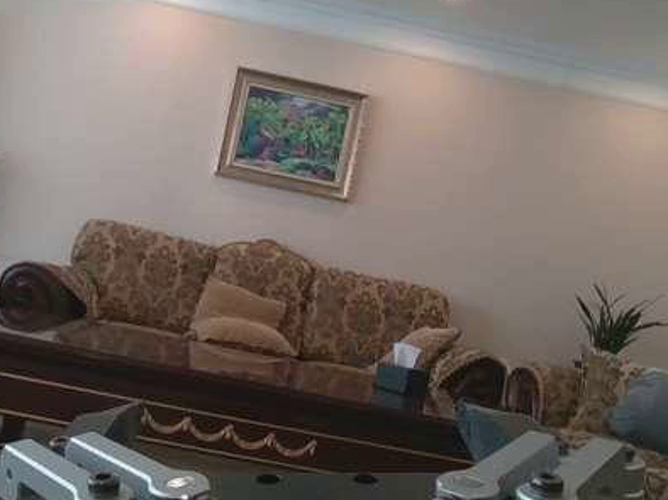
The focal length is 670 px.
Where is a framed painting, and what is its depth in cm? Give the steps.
Location: (294, 131)
Endpoints: (227, 120), (356, 147)
Apparent size = sqrt((356 - 227)^2 + (147 - 120)^2) = 132 px
Real size ≈ 77.3 cm
Depth = focal length * real size / apparent size = 670 * 77.3 / 132 = 392.4 cm
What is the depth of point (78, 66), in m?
3.856
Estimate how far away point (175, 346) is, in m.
2.161
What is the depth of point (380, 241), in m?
3.895
